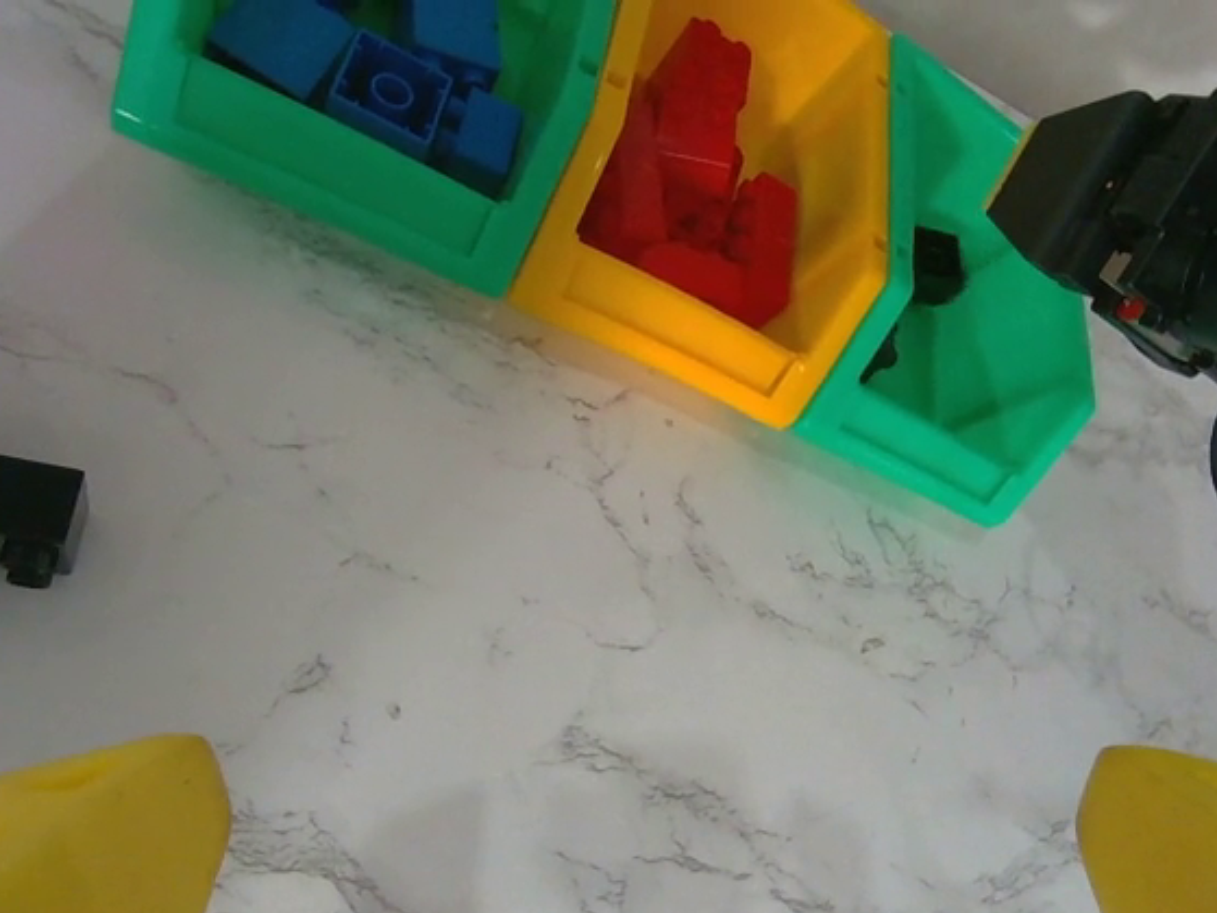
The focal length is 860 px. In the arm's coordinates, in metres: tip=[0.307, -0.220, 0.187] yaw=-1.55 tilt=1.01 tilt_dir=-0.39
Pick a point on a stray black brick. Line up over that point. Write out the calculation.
Stray black brick: at (11, 517)
Spot straight below the gripper: (318, 819)
Gap right in the picture ≈ -0.084 m
Gap up in the picture ≈ 0.062 m
Picture right, in the arm's axes = (cos(yaw), sin(yaw)) = (cos(-1.55), sin(-1.55)) = (0.021, -1.000)
Picture up, in the arm's axes = (-sin(yaw), cos(yaw)) = (1.000, 0.021)
Move = gap right · picture right + gap up · picture up = -0.084 · (0.021, -1.000) + 0.062 · (1.000, 0.021) = (0.060, 0.085) m
New position = tip + move = (0.307, -0.220) + (0.060, 0.085) = (0.367, -0.135) m
Length of the move = √(0.060² + 0.085²) = 0.104 m
Lined up before the move (within 0.02 m)? 0.104 ≥ 0.02, so no
